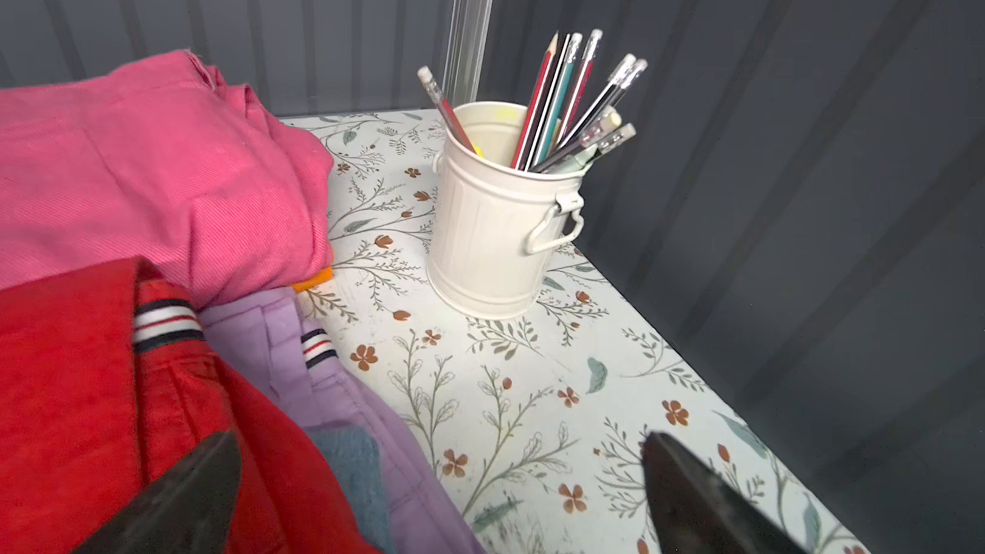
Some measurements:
In 3D, how far are the fingertips from the red cloth at pixel (34, 422), in millimeters? 122 millimeters
